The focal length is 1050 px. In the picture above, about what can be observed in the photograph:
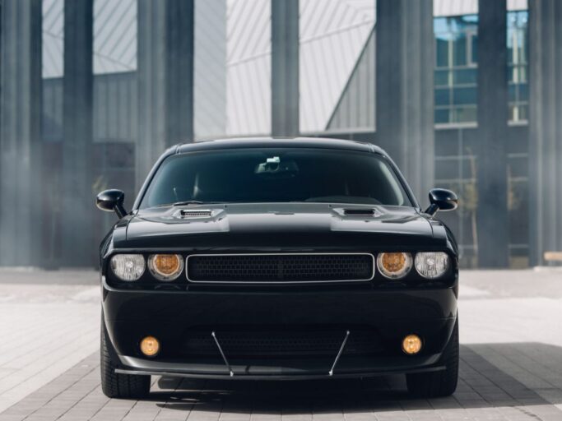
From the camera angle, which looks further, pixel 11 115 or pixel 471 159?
pixel 471 159

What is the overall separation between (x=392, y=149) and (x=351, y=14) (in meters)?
12.4

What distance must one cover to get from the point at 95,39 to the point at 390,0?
16180 mm

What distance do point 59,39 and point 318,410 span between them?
35254 mm

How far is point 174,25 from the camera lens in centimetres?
2872

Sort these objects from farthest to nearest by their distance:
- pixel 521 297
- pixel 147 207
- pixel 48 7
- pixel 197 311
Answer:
pixel 48 7 → pixel 521 297 → pixel 147 207 → pixel 197 311

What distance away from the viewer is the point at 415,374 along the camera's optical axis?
591cm

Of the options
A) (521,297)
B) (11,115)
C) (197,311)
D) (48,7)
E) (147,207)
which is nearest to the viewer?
(197,311)

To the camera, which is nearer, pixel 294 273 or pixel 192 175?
pixel 294 273

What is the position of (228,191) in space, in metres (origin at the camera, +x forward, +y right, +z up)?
(6.55, -0.33, 0.12)

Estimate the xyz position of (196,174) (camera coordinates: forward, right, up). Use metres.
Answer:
(6.80, -0.55, 0.23)

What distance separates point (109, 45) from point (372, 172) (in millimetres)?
34947

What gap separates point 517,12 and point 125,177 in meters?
17.1

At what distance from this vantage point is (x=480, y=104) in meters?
28.4

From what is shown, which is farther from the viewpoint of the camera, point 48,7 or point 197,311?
point 48,7

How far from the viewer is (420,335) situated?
5.39 m

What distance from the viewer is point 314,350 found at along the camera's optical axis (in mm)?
5325

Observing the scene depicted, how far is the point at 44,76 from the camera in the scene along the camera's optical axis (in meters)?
41.0

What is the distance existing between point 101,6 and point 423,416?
120ft

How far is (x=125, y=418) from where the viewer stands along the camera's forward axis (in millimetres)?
5375

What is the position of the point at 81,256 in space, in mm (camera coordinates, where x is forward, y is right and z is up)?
(30205, -5740, -1316)

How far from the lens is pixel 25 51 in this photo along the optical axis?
28122 mm

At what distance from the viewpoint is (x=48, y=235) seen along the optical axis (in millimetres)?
35960
